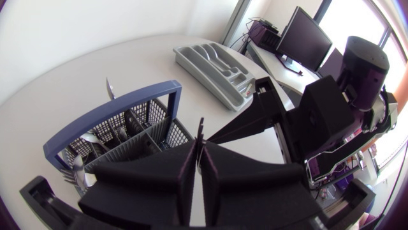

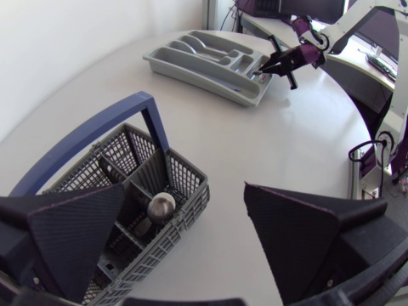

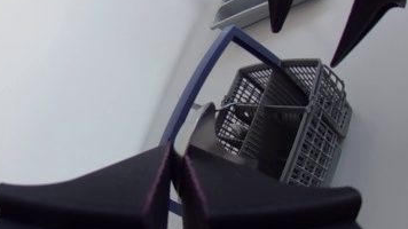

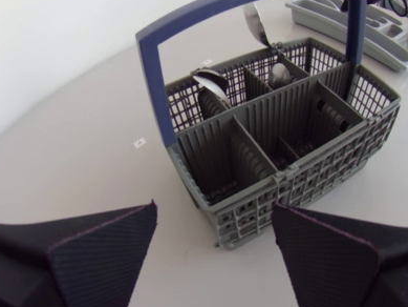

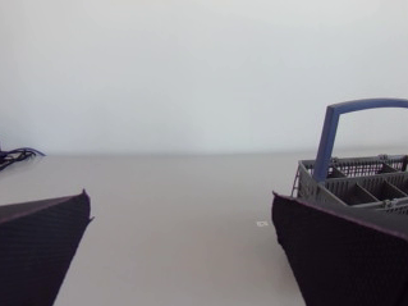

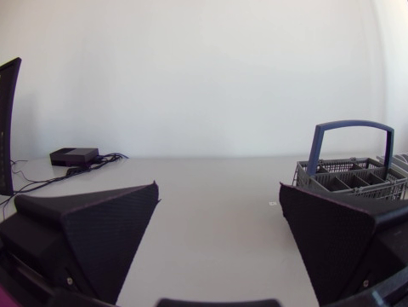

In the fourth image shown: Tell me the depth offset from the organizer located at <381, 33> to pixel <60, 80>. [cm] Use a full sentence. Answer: The range offset of pixel <60, 80> beyond the organizer located at <381, 33> is 16.1 cm.
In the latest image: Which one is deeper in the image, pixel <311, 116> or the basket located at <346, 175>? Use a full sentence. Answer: Between the basket located at <346, 175> and pixel <311, 116>, the more distant from the lens is pixel <311, 116>.
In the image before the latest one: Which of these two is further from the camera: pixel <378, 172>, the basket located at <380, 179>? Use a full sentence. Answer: Out of pixel <378, 172> and the basket located at <380, 179>, the one further from the camera is pixel <378, 172>.
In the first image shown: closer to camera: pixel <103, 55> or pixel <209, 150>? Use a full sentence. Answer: Weighing pixel <103, 55> against pixel <209, 150> for camera distance, the nearer is pixel <209, 150>.
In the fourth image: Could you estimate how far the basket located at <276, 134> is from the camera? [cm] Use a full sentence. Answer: The camera sees the basket located at <276, 134> at a depth of 24.6 cm.
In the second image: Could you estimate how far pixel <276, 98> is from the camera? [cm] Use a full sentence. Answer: The photo places pixel <276, 98> at a depth of 50.0 cm.
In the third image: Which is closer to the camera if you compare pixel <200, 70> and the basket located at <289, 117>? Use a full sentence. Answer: Between pixel <200, 70> and the basket located at <289, 117>, the one that comes first in depth is pixel <200, 70>.
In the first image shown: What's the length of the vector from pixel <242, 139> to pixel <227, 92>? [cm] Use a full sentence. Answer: The distance separating pixel <242, 139> and pixel <227, 92> is roughly 20.2 cm.
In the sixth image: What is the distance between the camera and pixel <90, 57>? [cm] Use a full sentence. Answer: In camera coordinates, pixel <90, 57> has a depth of 72.0 cm.
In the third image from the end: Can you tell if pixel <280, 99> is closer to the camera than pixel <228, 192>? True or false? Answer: True
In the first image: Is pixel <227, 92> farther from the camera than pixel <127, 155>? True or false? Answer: True
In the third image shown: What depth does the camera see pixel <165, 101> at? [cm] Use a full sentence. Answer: From the look of it, pixel <165, 101> is 84.9 cm from the camera.
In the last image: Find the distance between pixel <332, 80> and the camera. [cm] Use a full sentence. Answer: From where the picture was taken, pixel <332, 80> is about 69.7 cm away.
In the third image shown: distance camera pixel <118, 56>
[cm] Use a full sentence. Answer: Pixel <118, 56> lies at roughly 79.9 cm from the camera.
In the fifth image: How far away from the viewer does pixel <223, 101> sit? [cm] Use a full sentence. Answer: From the lens, pixel <223, 101> is about 79.2 cm away.
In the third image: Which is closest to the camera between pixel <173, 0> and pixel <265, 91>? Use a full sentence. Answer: In the comparison between pixel <173, 0> and pixel <265, 91>, the closer to the camera is pixel <265, 91>.
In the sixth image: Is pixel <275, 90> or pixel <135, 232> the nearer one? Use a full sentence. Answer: Between pixel <275, 90> and pixel <135, 232>, the one that comes first in depth is pixel <135, 232>.
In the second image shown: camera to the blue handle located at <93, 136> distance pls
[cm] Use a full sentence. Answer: The camera sees the blue handle located at <93, 136> at a depth of 12.8 cm.
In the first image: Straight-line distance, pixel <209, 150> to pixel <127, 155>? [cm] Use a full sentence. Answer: Going straight from pixel <209, 150> to pixel <127, 155> covers 22.7 cm.
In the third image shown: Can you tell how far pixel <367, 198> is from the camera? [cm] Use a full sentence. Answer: Seen from the camera, pixel <367, 198> lies at a depth of 26.3 cm.
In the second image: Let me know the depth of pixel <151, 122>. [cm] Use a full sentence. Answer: Pixel <151, 122> lies at roughly 19.2 cm from the camera.
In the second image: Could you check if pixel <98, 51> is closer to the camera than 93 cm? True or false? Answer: True
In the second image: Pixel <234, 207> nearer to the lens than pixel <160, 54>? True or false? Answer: True
